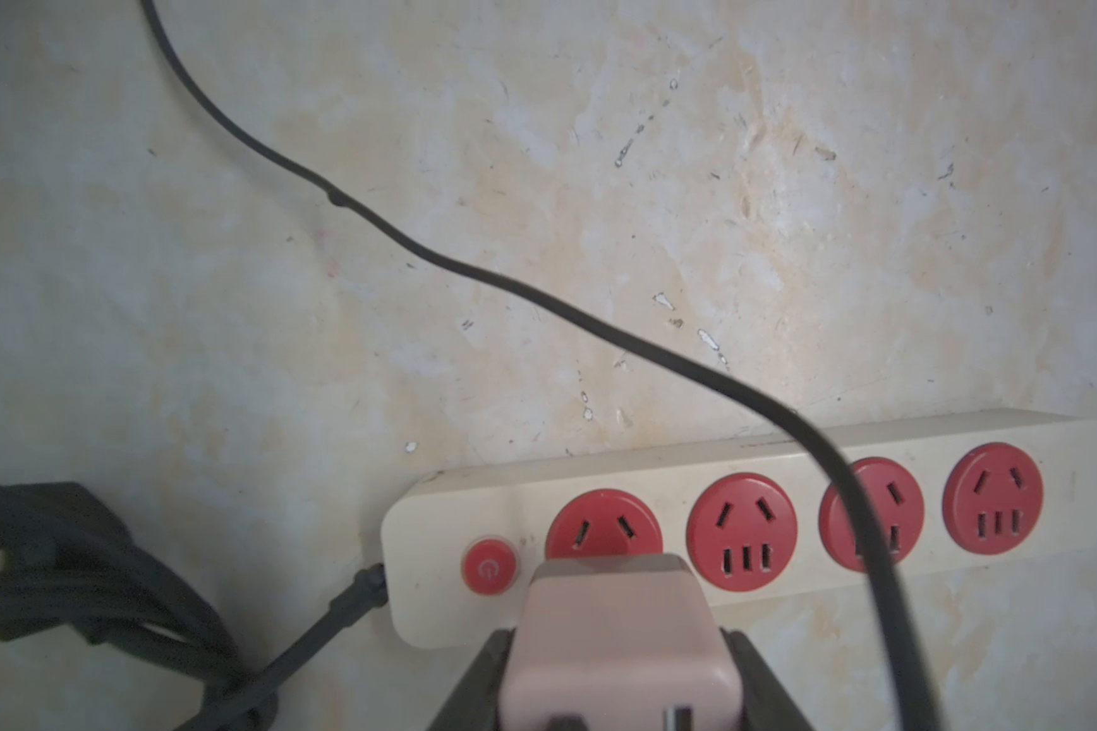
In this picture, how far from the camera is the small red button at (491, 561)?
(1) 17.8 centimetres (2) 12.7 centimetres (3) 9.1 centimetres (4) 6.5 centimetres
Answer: (2) 12.7 centimetres
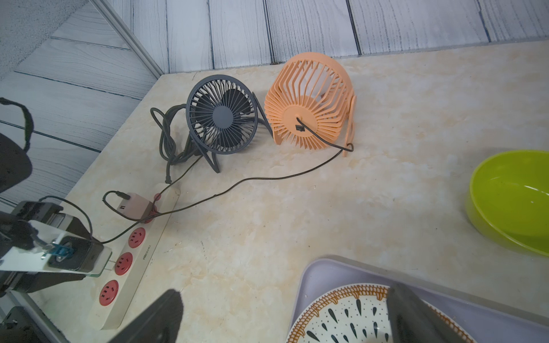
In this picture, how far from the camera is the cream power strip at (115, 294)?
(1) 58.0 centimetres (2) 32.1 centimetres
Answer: (2) 32.1 centimetres
